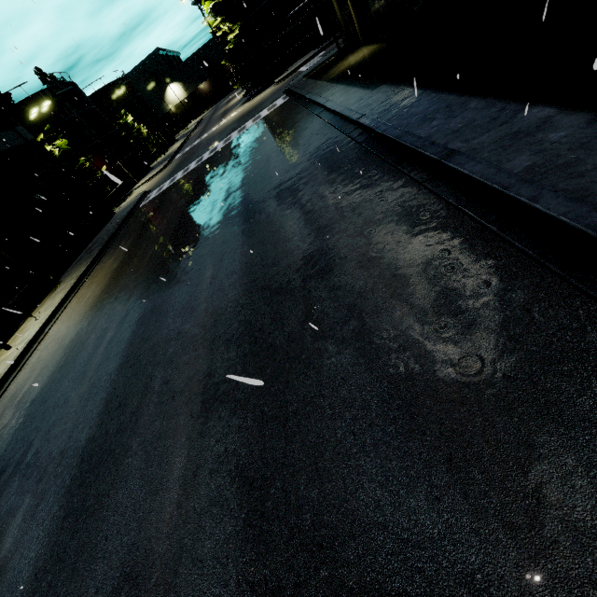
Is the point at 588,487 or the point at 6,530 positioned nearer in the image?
the point at 588,487

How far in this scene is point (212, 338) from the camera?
5.95 meters

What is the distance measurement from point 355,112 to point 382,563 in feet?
36.7

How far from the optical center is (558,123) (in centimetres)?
441

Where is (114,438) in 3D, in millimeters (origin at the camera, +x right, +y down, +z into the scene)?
(-3356, 2557, 5438)

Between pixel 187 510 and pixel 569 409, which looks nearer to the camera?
pixel 569 409

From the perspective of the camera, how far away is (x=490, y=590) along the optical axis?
2057mm

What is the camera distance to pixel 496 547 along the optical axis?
2172 mm

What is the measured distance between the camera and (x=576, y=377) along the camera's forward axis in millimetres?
2576

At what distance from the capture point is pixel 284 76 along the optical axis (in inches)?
1212

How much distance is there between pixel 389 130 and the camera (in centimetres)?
744

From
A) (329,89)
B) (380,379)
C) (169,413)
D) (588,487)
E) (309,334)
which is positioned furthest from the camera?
(329,89)

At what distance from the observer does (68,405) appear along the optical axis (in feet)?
24.0

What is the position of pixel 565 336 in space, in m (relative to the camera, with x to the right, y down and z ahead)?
(2.52, 0.36, 2.82)

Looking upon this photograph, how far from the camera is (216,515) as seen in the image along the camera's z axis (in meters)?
3.45

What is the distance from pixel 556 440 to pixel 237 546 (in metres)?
3.14

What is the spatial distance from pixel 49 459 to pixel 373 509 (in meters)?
6.84

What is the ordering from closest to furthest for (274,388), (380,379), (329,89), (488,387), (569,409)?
(569,409) → (488,387) → (380,379) → (274,388) → (329,89)

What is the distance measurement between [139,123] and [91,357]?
196ft

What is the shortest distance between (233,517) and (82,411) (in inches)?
211

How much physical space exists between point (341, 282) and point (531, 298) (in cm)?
255

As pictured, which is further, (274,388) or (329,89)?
(329,89)

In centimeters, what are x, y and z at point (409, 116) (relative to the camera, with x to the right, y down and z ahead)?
(276, -455, 744)
